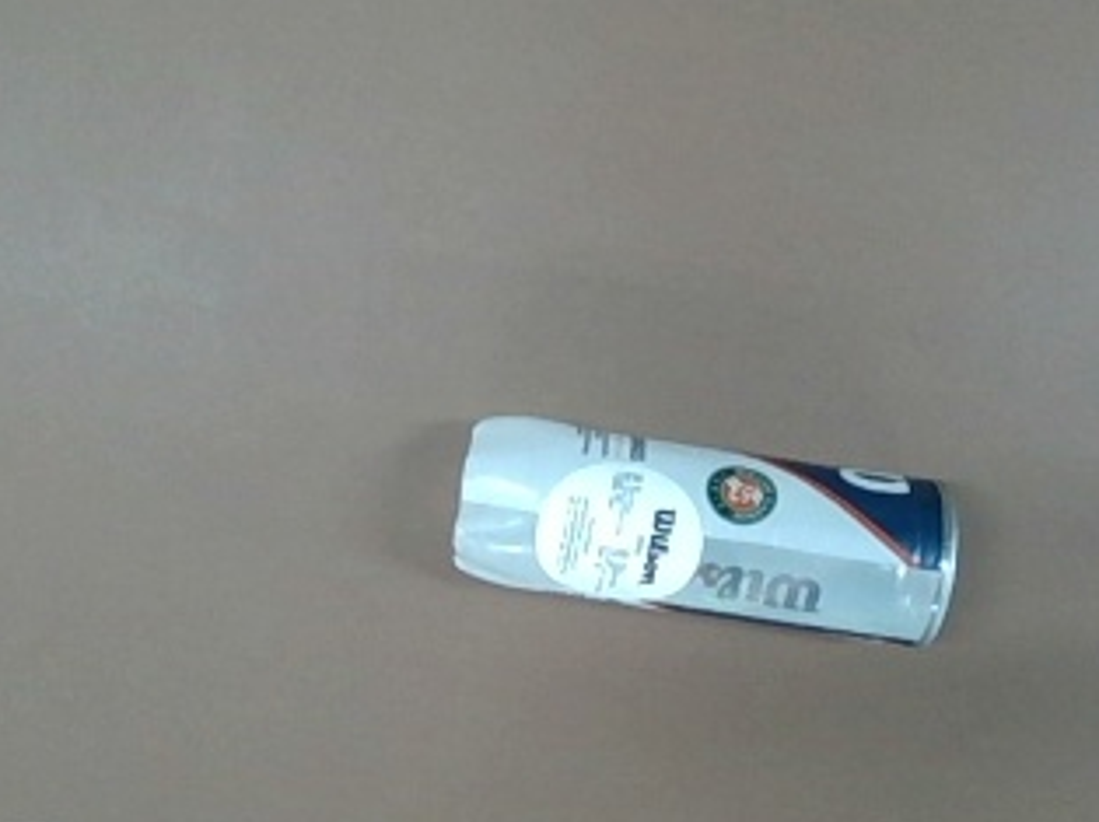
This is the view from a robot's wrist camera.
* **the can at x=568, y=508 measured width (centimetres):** 6.9
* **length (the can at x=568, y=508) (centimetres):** 21.5
